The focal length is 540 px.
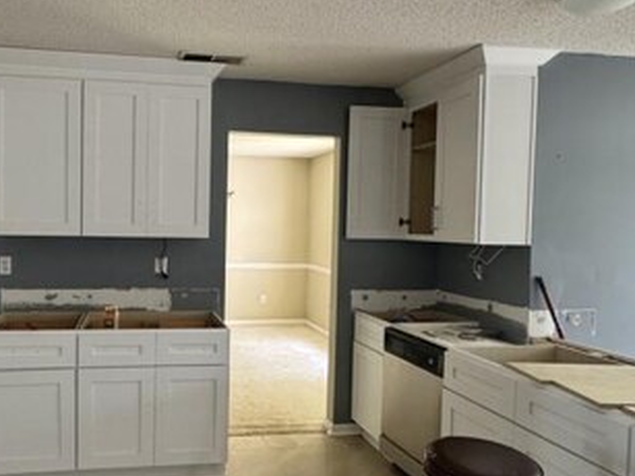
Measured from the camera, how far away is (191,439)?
2.95m

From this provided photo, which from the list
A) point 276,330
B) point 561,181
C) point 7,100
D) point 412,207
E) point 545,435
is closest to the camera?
point 545,435

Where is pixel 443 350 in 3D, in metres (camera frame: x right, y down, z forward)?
(0.61, 0.60, 3.00)

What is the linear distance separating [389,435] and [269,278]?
4716 mm

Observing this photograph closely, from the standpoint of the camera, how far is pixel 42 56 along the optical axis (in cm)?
284

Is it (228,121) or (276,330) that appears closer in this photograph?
(228,121)

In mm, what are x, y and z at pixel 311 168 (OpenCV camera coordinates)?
(-188, -1004, 8080)

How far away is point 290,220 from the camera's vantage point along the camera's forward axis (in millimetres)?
8042

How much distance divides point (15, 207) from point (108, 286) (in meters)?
0.80

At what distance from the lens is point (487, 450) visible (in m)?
1.94

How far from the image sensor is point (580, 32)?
2934 mm

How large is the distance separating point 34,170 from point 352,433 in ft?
9.16

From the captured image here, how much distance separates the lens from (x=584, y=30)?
290 cm

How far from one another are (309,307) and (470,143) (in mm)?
5186

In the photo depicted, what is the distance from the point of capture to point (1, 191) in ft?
9.20

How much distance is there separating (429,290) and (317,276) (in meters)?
3.89

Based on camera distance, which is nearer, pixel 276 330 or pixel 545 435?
pixel 545 435

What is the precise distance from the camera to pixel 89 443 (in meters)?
2.74

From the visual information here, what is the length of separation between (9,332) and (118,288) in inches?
32.9

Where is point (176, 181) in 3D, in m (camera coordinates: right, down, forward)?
(-0.88, -0.35, 3.19)

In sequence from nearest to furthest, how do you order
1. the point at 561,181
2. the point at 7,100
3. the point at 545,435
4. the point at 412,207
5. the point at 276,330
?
the point at 545,435, the point at 7,100, the point at 561,181, the point at 412,207, the point at 276,330

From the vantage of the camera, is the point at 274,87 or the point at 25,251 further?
the point at 274,87

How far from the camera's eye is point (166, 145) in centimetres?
316
